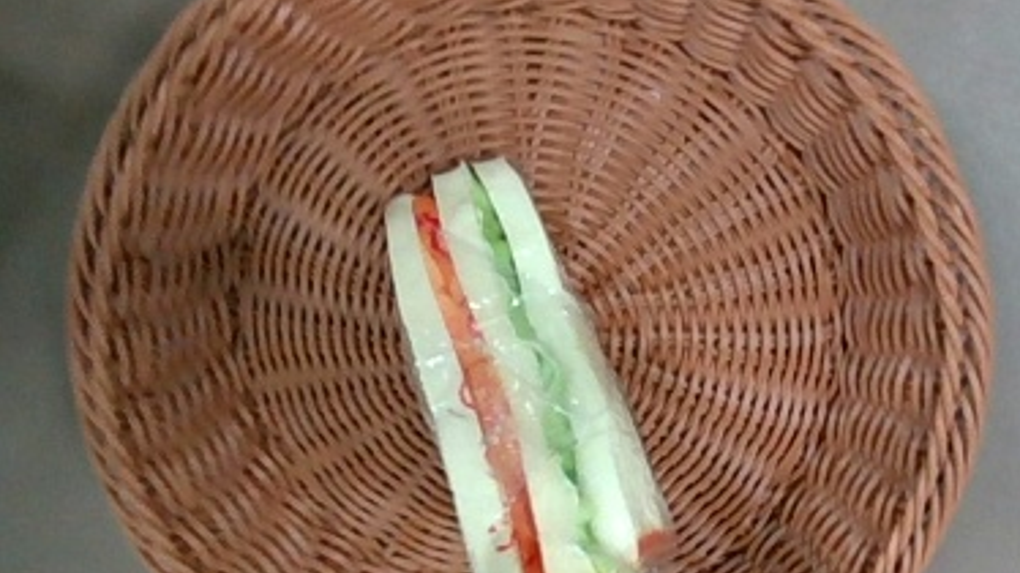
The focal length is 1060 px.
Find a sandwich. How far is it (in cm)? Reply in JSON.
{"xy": [563, 517], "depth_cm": 27.6}
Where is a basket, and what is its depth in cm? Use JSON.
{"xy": [732, 156], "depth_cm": 35.8}
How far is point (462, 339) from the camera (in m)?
0.309
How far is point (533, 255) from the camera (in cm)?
32.0
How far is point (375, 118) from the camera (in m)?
0.363
